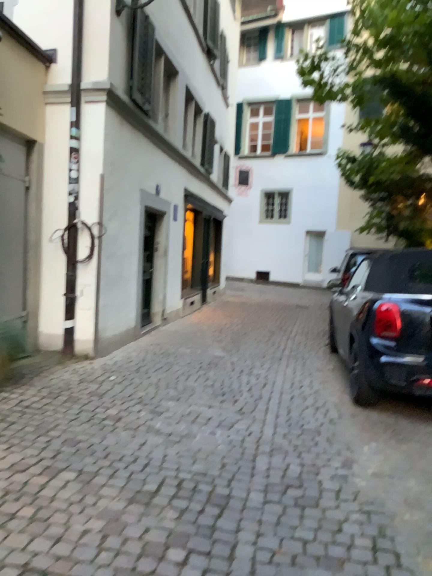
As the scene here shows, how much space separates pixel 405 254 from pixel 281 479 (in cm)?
242

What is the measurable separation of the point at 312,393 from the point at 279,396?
0.35m

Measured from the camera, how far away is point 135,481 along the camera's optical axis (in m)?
2.64

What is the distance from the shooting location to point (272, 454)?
314 centimetres

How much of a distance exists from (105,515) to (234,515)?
630 mm

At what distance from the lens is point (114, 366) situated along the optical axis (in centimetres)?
499

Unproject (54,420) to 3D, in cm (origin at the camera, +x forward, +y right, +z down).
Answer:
(341, -115, 99)

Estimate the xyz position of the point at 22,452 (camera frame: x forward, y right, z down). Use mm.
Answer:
(2887, -1165, 1031)

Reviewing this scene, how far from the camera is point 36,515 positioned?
2242 mm

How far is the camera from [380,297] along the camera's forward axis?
13.3 feet

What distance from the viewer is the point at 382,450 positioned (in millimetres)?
3270

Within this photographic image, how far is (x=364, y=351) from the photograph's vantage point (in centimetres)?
396

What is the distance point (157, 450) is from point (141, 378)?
1.63 meters

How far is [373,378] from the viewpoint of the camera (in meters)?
3.89

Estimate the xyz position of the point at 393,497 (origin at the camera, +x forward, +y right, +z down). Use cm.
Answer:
(262, 98, 118)

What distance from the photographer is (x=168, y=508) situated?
2400 millimetres

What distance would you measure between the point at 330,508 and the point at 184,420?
1427mm
